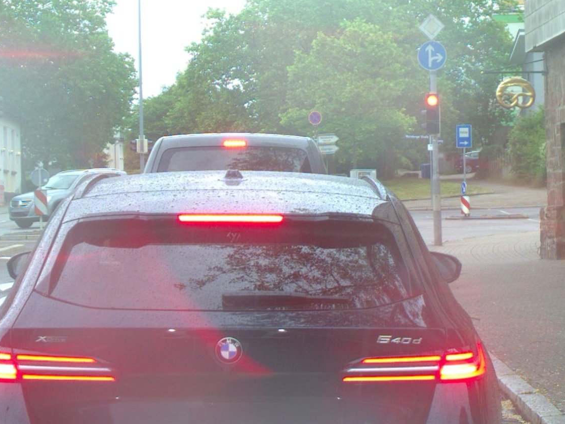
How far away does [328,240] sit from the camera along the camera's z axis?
211 inches

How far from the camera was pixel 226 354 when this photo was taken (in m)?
5.30

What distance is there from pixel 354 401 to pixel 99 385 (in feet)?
2.59

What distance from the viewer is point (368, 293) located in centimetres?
540

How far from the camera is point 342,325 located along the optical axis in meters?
5.36

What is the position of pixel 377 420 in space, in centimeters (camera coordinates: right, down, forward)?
(29, 63, 529)

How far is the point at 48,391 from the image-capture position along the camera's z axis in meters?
5.38

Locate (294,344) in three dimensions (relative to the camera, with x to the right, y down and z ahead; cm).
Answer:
(4, 40, 528)

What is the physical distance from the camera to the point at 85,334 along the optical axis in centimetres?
541

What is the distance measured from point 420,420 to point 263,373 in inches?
20.2

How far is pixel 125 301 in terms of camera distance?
5.31 metres

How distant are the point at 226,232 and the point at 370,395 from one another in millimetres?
732

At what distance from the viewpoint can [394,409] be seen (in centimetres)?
535

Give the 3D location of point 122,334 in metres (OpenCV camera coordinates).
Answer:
(-0.49, 0.37, 5.37)

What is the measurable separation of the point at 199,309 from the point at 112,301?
268 mm

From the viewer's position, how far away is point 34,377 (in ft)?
17.5

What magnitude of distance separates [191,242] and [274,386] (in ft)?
1.66

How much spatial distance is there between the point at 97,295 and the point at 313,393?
72 cm
